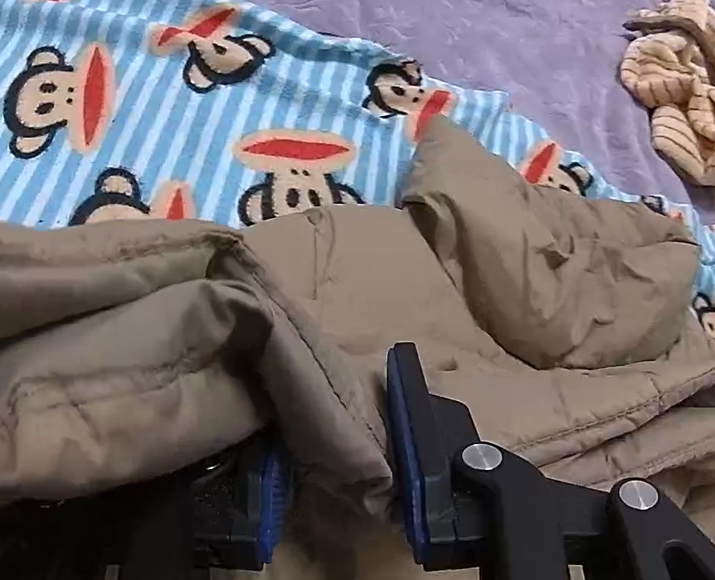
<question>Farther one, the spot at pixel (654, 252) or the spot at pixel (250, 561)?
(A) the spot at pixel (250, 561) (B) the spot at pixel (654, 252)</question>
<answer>(B)</answer>
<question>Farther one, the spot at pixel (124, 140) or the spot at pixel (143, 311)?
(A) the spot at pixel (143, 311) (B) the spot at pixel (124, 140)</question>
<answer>(B)</answer>
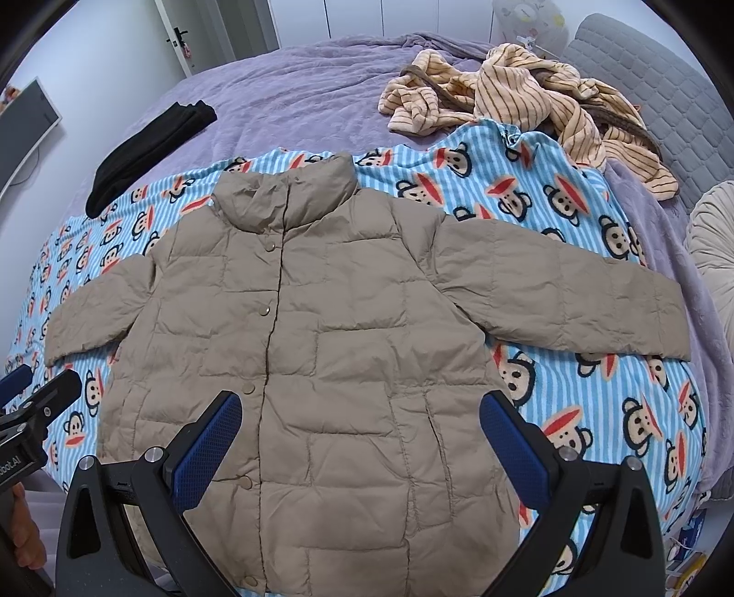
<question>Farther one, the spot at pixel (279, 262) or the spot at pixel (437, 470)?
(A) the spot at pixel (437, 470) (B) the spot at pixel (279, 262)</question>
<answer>(B)</answer>
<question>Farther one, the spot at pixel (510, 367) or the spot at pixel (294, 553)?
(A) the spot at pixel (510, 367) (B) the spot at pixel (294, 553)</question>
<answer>(A)</answer>
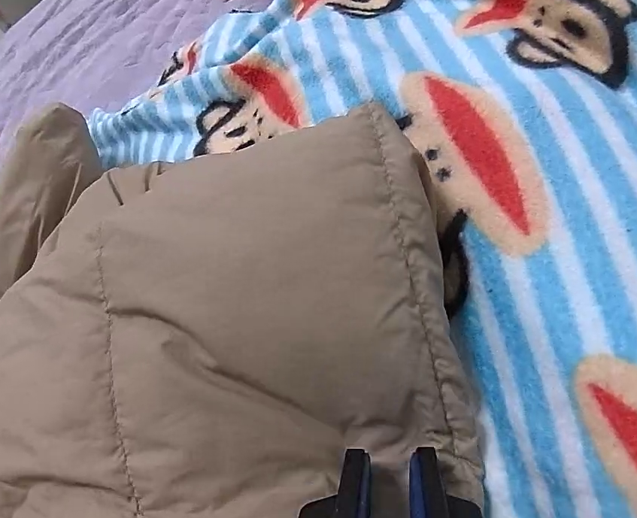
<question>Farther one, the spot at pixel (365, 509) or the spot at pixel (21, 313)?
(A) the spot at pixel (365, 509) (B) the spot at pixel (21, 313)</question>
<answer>(B)</answer>
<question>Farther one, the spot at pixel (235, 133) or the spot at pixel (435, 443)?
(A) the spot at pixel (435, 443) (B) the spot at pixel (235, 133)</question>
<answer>(B)</answer>
